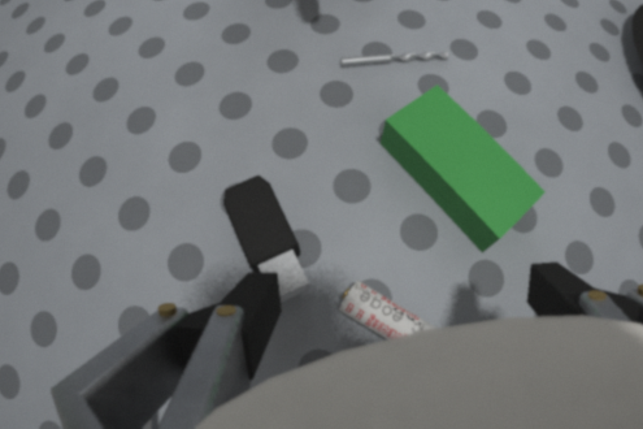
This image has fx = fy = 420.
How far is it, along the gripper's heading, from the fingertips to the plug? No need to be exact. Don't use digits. Four centimetres.
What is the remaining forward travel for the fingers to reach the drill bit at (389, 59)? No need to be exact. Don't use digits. Twelve centimetres.
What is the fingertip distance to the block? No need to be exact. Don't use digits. Seven centimetres.
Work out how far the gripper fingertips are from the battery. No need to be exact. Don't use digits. Four centimetres.
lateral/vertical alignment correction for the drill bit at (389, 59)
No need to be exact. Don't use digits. Left by zero centimetres / up by eight centimetres.
